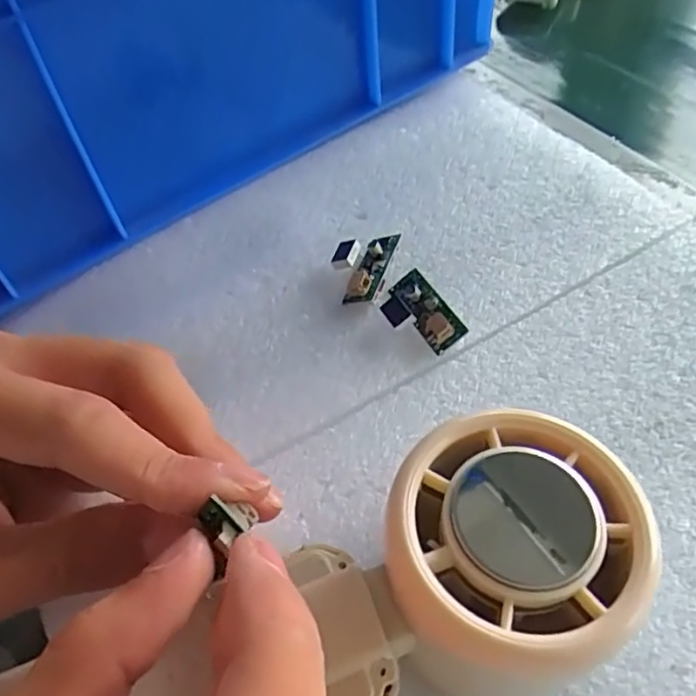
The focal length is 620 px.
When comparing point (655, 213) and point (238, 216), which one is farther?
point (238, 216)

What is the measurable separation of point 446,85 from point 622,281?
0.568ft

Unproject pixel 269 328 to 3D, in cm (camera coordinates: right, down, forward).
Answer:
(-3.0, -0.8, 24.3)

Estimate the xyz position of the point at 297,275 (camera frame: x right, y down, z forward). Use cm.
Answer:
(-2.0, -3.0, 25.5)

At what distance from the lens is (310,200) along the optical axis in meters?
0.29

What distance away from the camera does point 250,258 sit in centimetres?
26.5

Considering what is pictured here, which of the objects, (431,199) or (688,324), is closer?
(688,324)

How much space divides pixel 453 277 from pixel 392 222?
42 mm

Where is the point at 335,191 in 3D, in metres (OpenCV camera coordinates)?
(-0.006, -0.074, 0.296)

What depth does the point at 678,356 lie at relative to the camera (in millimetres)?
216

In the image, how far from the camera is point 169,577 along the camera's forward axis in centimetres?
12.5

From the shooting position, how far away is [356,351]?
231mm

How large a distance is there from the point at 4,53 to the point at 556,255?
0.21 meters

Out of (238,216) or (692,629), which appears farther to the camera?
(238,216)

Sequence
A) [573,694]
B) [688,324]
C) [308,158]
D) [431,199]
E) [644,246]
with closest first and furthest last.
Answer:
[573,694]
[688,324]
[644,246]
[431,199]
[308,158]

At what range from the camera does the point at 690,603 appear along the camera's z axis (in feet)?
0.54

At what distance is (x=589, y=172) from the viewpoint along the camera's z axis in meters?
0.28

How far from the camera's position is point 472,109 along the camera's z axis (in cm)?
32.8

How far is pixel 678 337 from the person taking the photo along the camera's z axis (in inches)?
8.66

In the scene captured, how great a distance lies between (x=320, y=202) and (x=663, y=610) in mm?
209

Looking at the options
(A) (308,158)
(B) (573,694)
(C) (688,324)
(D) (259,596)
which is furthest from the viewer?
(A) (308,158)

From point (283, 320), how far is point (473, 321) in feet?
0.24

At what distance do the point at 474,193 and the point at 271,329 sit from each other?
11.3 centimetres
